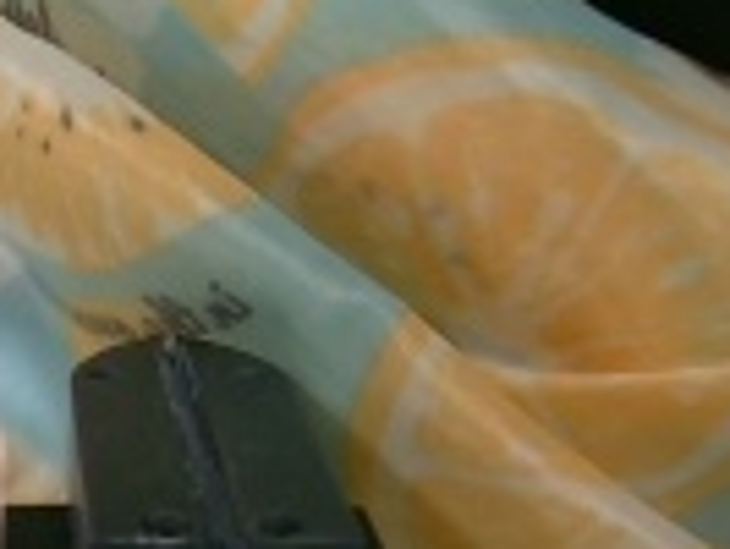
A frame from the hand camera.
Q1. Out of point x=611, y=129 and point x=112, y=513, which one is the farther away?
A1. Point x=611, y=129.

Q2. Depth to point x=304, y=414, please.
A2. Around 4 inches.

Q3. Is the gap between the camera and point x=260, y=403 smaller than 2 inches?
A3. No.

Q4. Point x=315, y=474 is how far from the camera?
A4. Around 3 inches.

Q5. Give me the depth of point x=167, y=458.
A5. Around 3 inches.

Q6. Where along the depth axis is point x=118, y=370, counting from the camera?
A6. Around 4 inches.

